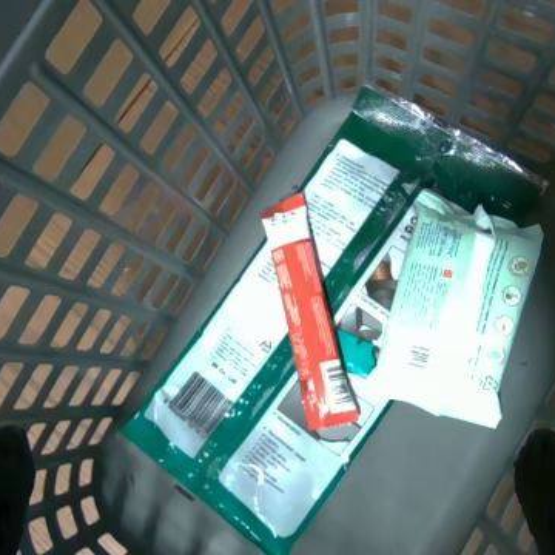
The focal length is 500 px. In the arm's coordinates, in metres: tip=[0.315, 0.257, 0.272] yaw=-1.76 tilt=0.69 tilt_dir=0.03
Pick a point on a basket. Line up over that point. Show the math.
Basket: at (62, 145)
Spot straight below the gripper: (333, 406)
Error right in the picture ≈ -0.098 m
Error up in the picture ≈ 0.107 m
Picture right, in the arm's axes = (cos(yaw), sin(yaw)) = (cos(-1.76), sin(-1.76)) = (-0.188, -0.982)
Picture up, in the arm's axes = (-sin(yaw), cos(yaw)) = (0.982, -0.188)
Move = error right × picture right + error up × picture up = -0.098 × (-0.188, -0.982) + 0.107 × (0.982, -0.188) = (0.123, 0.076) m
New position = tip + move = (0.315, 0.257) + (0.123, 0.076) = (0.438, 0.333) m
Length of the move = √(0.123² + 0.076²) = 0.145 m
Lined up to begin with (within 0.02 m)? 0.145 ≥ 0.02, so no
